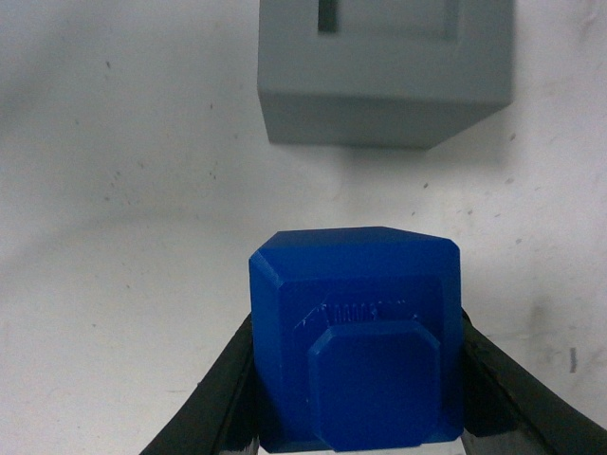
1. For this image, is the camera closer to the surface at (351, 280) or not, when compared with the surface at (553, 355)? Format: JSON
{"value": true}
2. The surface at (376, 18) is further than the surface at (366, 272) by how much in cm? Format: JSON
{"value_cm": 7.3}
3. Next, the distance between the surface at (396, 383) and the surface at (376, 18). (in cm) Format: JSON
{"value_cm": 13.7}
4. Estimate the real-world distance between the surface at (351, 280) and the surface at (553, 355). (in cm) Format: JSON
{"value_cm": 21.2}
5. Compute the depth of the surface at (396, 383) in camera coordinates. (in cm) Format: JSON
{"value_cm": 6.9}
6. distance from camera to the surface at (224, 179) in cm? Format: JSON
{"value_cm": 20.9}
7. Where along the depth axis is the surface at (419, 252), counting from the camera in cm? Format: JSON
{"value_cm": 7.7}
